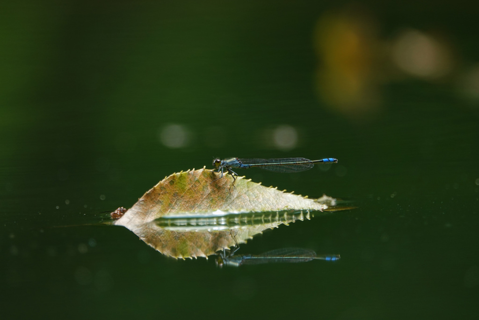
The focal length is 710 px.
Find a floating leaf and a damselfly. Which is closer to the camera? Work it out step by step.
Floating leaf: at (210, 212), depth: about 16.4 cm
Damselfly: at (268, 164), depth: about 20.2 cm
Compare the depths: 16.4 < 20.2
Closer: floating leaf
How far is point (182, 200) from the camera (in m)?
0.16
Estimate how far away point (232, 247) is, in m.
0.14
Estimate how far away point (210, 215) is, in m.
0.16
